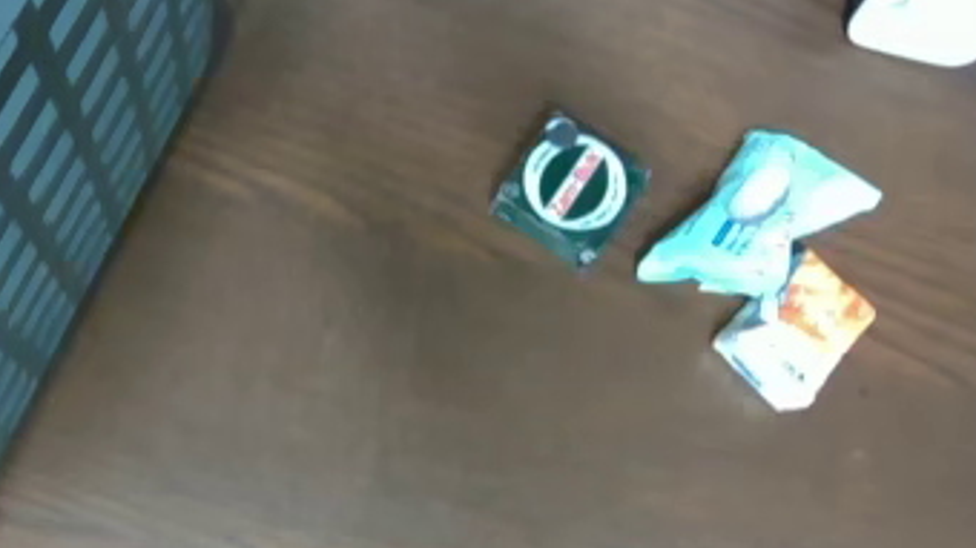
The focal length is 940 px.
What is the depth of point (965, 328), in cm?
53.4
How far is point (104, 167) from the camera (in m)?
0.376
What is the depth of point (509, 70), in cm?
53.4
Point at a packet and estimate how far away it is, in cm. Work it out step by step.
Location: (790, 190)
Edges: (708, 291), (823, 155)
Span in pixels = √((823 − 708)² + (291 − 155)²) = 178 px
True span ≈ 9.8 cm
Distance = focal length × true span / span in pixels = 940 × 9.8 / 178 = 51.8 cm
